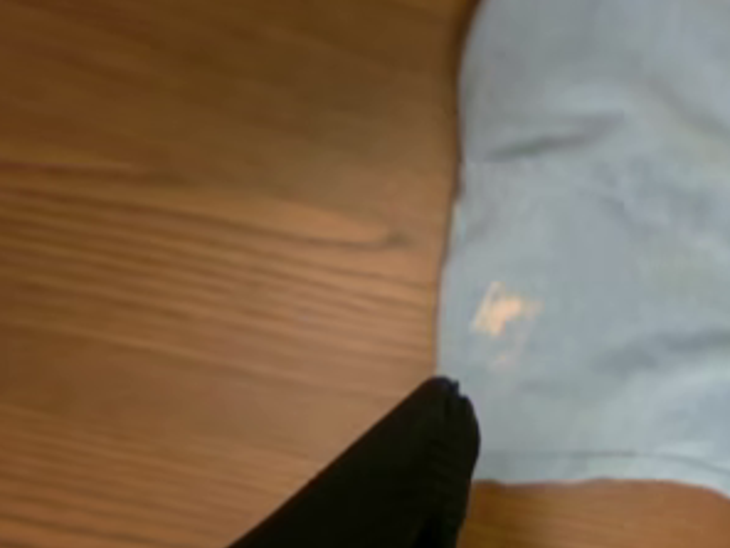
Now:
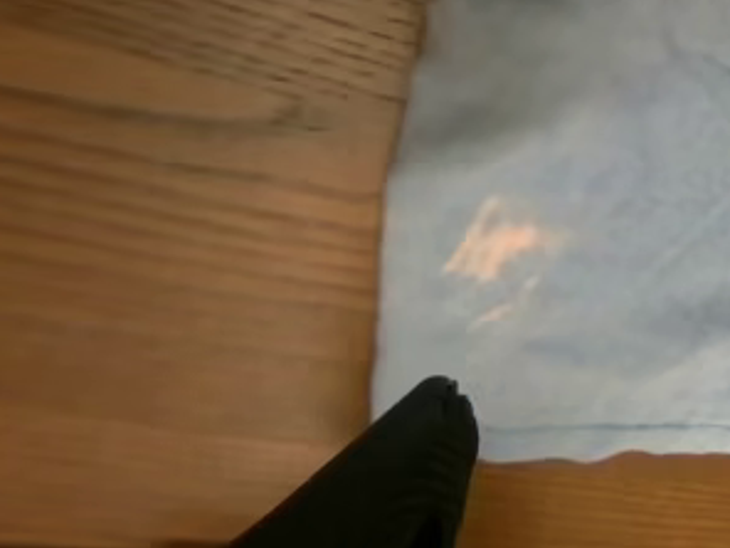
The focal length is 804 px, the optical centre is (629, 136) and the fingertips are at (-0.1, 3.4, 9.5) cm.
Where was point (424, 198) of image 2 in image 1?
[459, 282]
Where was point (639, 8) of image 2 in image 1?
[554, 168]
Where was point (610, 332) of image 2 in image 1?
[574, 373]
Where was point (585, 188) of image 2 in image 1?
[545, 274]
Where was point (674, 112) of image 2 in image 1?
[584, 224]
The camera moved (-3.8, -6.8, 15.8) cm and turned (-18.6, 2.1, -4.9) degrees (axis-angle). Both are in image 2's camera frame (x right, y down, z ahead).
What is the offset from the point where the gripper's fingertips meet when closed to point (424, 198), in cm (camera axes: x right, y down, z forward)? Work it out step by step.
Match in image 1: (459, 282)
Lens distortion: small
Without the rotation = (459, 282) rotated by (18.6, -2.1, 4.9) degrees = (428, 2)
Disparity in y = 2 − 198 = -196 px
Pixels from centre = 2 − 136 = -134 px
Depth = (focal length × move down − pixels from centre × move ahead) ÷ disparity = (804 × (-6.8) − (-134) × 15.8) ÷ (-196) = (-5467.2 − (-2117.2)) ÷ (-196) = -3350 ÷ (-196) = 17.1 cm
Right of the camera = (x − centre x) × depth ÷ focal length = (424 − 629) × 17.1 ÷ 804 = -4.4 cm
Down from the camera = (y − centre y) × depth ÷ focal length = (198 − 136) × 17.1 ÷ 804 = 1.3 cm
From the fingertips = (right, down, depth) − fingertips = (-4.4, 1.3, 17.1) − (-0.1, 3.4, 9.5) = (-4.3, -2.1, 7.6) cm
Between the fingers? no
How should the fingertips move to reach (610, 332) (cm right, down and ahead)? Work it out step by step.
Match in image 1: (574, 373)
Lens distortion: small
Without the rotation = (574, 373) rotated by (18.6, -2.1, 4.9) degrees = (538, 100)
Disparity in y = 100 − 332 = -232 px
Pixels from centre = 100 − 136 = -36 px
Depth = (focal length × move down − pixels from centre × move ahead) ÷ disparity = (804 × (-6.8) − (-36) × 15.8) ÷ (-232) = (-5467.2 − (-568.8)) ÷ (-232) = -4898.4 ÷ (-232) = 21.1 cm
Right of the camera = (x − centre x) × depth ÷ focal length = (610 − 629) × 21.1 ÷ 804 = -0.5 cm
Down from the camera = (y − centre y) × depth ÷ focal length = (332 − 136) × 21.1 ÷ 804 = 5.1 cm
From the fingertips = (right, down, depth) − fingertips = (-0.5, 5.1, 21.1) − (-0.1, 3.4, 9.5) = (-0.4, 1.7, 11.6) cm
Between the fingers? no
